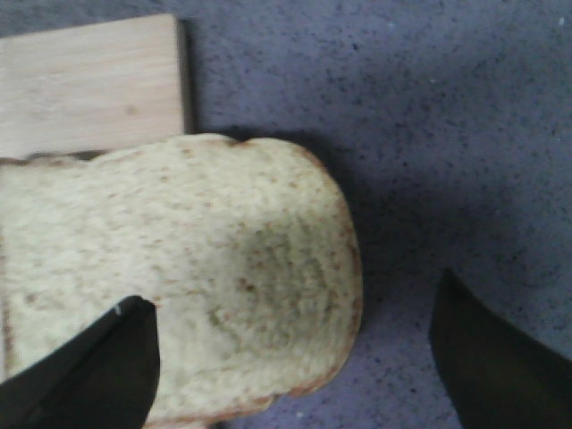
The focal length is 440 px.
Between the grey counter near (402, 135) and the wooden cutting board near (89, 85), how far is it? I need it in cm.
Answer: 14.9 cm
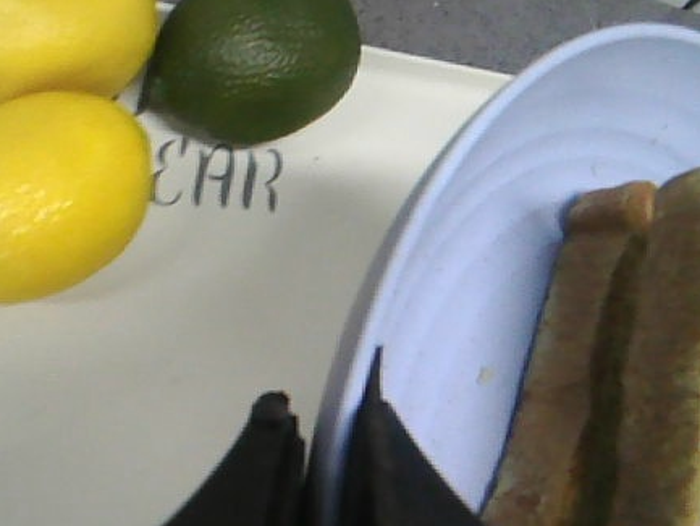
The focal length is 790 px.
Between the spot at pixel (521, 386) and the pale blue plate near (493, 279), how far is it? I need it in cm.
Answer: 2.7 cm
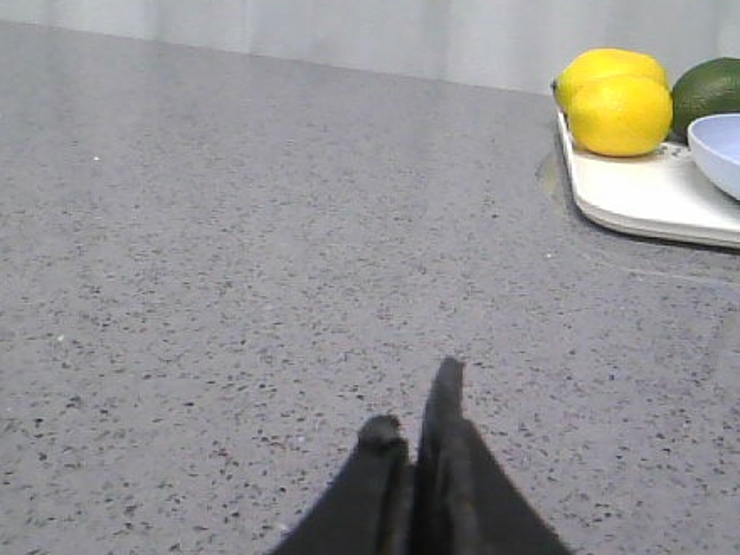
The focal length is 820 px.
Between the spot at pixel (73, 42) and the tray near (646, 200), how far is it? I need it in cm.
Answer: 51.9 cm
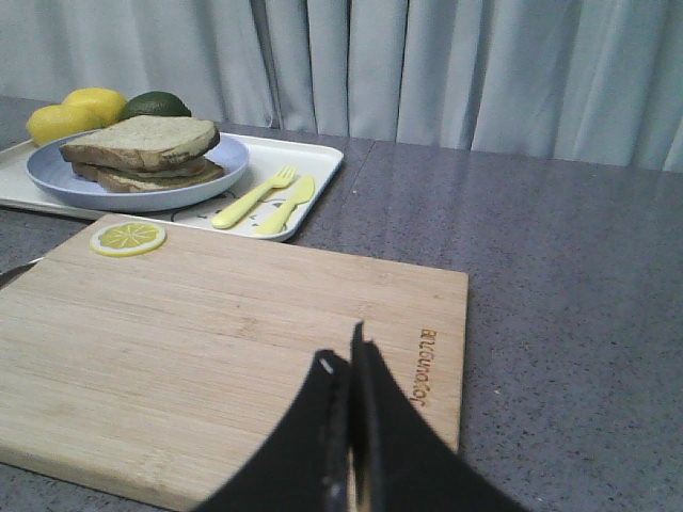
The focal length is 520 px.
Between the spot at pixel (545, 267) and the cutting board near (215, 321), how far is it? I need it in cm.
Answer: 29.8 cm
